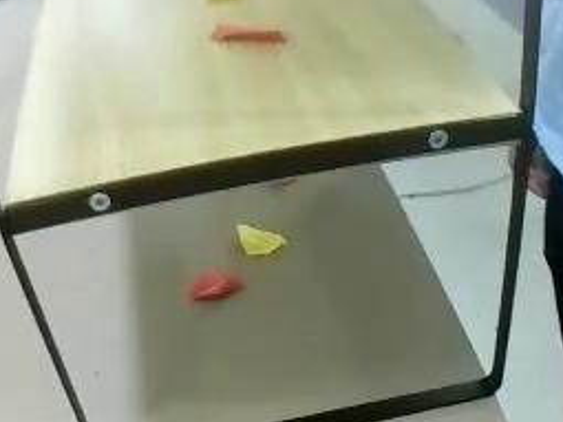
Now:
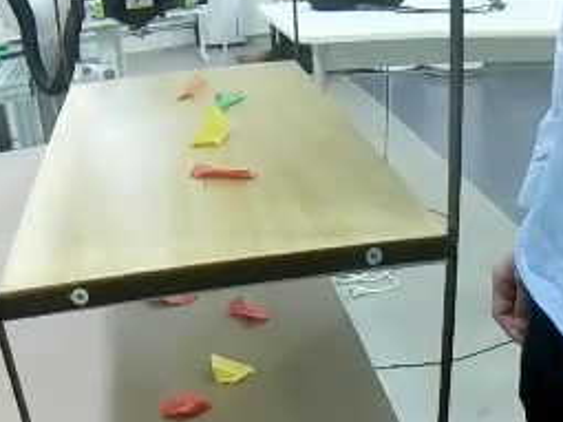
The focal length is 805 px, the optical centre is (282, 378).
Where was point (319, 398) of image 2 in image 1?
[358, 275]
